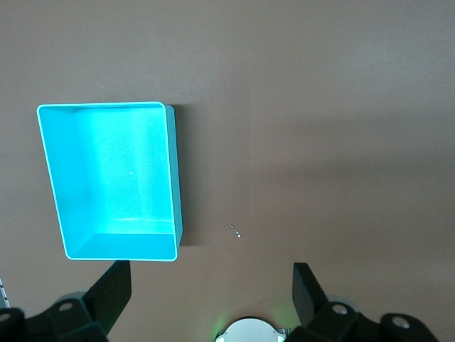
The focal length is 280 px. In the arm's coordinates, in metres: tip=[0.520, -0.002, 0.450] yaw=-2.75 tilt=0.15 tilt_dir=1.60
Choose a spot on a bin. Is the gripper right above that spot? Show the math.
Bin: at (173, 172)
Where the gripper would land: (235, 159)
Offset right in the image ≈ -0.117 m
Offset up in the image ≈ -0.016 m
Image right, in the arm's axes = (cos(yaw), sin(yaw)) = (cos(-2.75), sin(-2.75)) = (-0.924, -0.382)
Image up, in the arm's axes = (-sin(yaw), cos(yaw)) = (0.382, -0.924)
Move = offset right × image right + offset up × image up = -0.117 × (-0.924, -0.382) + (-0.016) × (0.382, -0.924) = (0.102, 0.059) m
Target = tip + move = (0.520, -0.002) + (0.102, 0.059) = (0.622, 0.057) m
Distance to move = √(0.102² + 0.059²) = 0.118 m
Lined up (within 0.02 m)? 0.118 ≥ 0.02, so no
